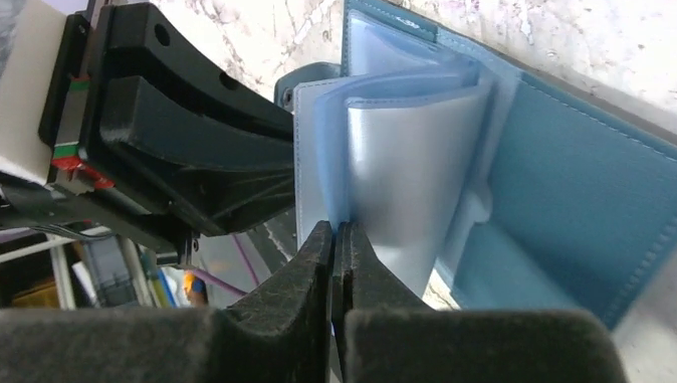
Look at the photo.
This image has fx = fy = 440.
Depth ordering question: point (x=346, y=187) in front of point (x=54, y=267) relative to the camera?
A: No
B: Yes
B
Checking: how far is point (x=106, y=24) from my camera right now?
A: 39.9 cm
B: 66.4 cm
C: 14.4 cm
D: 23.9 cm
C
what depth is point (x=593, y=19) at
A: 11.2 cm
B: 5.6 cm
A
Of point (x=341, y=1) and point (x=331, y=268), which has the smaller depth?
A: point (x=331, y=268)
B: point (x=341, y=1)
A
